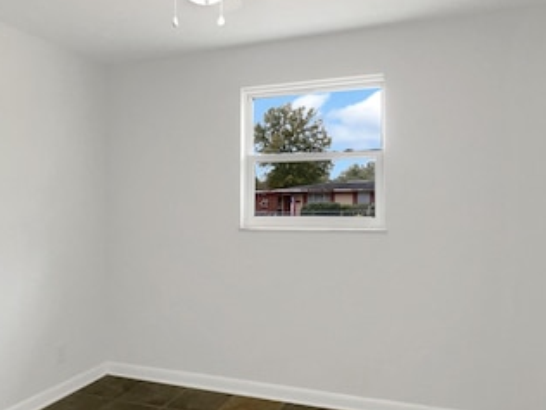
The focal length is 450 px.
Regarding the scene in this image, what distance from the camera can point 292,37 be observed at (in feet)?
10.3

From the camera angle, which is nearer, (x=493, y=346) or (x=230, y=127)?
(x=493, y=346)

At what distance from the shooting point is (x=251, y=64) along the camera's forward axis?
328 centimetres

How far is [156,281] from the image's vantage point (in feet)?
11.2

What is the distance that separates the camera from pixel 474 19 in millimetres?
2858

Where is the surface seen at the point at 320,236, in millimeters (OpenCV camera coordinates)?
(306, 235, 3027)

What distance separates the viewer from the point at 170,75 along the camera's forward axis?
11.5ft

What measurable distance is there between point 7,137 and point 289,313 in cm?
209

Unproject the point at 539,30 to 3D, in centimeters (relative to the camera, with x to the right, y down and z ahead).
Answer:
(144, -90, 275)

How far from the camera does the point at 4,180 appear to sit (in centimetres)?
276

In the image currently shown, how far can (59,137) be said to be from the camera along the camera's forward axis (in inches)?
126

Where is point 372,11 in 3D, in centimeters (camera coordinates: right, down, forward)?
(54, -103, 278)

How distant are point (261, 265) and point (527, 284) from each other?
1.62 metres

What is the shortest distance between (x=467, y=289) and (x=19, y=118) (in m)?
2.93

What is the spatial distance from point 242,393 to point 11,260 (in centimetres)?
178

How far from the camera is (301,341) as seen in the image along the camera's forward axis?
300cm

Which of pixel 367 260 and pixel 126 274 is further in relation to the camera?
pixel 126 274

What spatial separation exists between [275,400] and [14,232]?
2.05 meters

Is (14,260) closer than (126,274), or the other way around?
(14,260)

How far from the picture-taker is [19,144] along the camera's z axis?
287 cm

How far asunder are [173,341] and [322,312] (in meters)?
1.19
